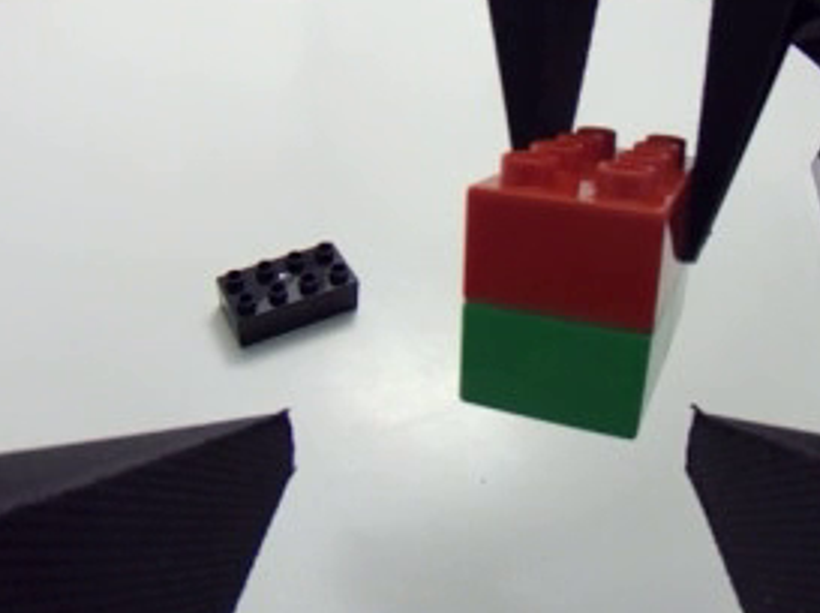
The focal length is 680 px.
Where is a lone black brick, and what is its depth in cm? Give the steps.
Pixel: (292, 295)
Endpoints: (223, 314), (354, 271)
Apparent size = √((354 − 223)² + (314 − 271)²) = 138 px
True size ≈ 6.5 cm
Depth = focal length × true size / apparent size = 680 × 6.5 / 138 = 32.0 cm
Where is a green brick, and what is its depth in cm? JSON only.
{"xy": [554, 359], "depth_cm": 10.7}
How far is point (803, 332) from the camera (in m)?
0.376
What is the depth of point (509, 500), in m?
0.271
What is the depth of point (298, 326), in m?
0.317
